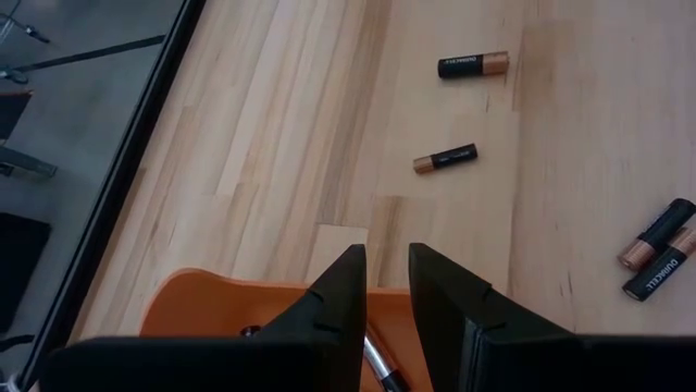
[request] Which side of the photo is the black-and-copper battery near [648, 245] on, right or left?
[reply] Right
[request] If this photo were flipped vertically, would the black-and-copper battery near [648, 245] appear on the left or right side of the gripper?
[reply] Right
